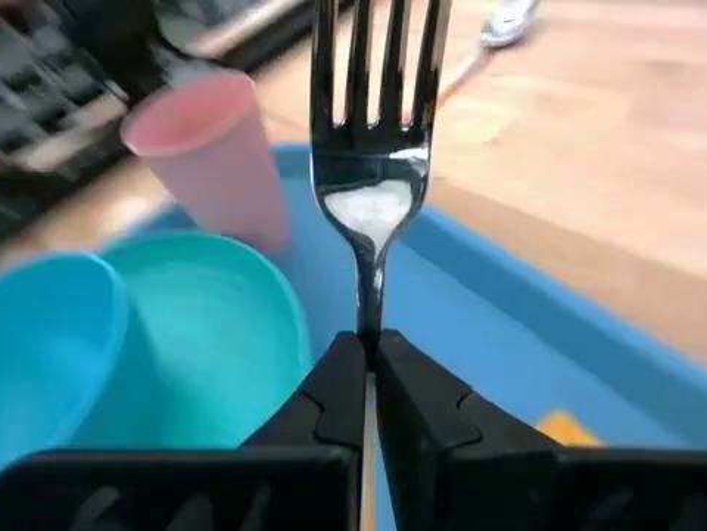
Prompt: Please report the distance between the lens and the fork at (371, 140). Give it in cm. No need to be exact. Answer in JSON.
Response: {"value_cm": 10}

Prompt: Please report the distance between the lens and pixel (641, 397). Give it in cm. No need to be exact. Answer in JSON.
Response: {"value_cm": 22}

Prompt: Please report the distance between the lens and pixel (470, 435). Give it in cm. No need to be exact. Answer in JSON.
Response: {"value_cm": 6}

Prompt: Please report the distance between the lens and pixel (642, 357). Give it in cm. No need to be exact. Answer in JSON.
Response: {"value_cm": 21}

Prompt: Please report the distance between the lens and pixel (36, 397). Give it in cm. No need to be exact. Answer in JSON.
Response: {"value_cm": 24}

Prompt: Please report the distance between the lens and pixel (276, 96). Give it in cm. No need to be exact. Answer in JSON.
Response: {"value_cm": 49}

